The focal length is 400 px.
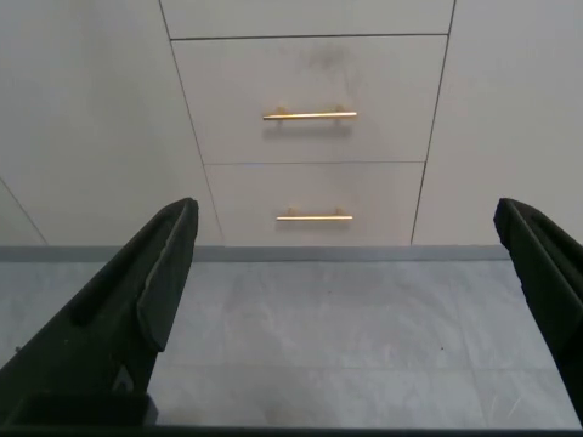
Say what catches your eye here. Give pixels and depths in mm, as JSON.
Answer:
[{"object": "drawers", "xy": [311, 115], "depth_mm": 645}]

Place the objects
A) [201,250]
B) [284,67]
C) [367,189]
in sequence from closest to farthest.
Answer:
1. [284,67]
2. [367,189]
3. [201,250]

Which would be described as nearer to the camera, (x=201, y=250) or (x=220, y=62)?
(x=220, y=62)

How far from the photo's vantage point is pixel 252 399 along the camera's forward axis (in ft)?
2.385

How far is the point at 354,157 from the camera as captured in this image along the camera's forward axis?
71.2cm

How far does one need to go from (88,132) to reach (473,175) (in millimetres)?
708

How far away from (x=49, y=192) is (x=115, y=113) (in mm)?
277

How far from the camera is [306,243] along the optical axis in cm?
88.2

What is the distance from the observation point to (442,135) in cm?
67.0

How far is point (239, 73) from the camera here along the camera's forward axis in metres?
0.618

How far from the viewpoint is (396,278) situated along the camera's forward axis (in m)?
0.903

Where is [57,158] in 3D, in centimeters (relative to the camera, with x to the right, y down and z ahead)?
(-43.8, -11.3, 76.7)

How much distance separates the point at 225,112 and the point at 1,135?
0.416 meters

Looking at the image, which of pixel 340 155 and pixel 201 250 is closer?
pixel 340 155

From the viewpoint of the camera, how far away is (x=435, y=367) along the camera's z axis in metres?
0.745

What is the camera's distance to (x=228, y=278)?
938 mm

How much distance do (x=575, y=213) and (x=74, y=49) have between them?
3.186 ft

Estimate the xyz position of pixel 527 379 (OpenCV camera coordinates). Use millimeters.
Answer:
(454, 310, 719)
